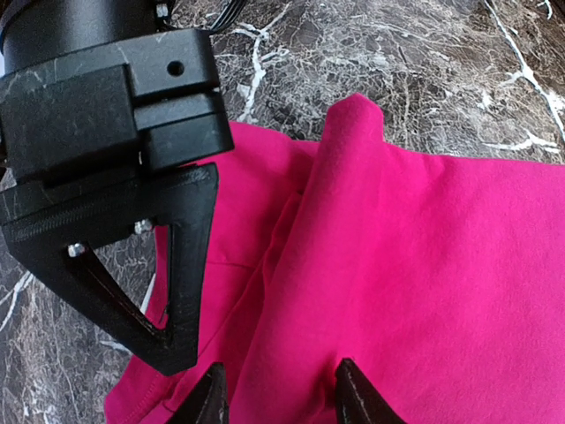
Query: the depth at pixel [211, 393] (cm)?
Result: About 7.1 centimeters.
Query: the depth at pixel [403, 223] (cm)?
Result: About 12.1 centimeters.
Query: the depth at pixel [451, 185] (cm)?
Result: About 11.9 centimeters.
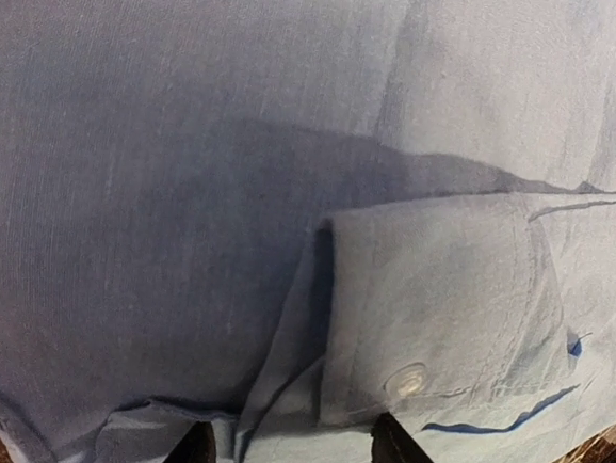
Query: the depth at pixel [520, 114] (cm)?
Result: About 8.2 centimeters.
Query: the depth at pixel [535, 458] (cm)?
Result: About 16.0 centimeters.
Query: the depth at pixel [369, 132] (cm)?
Result: About 6.6 centimeters.
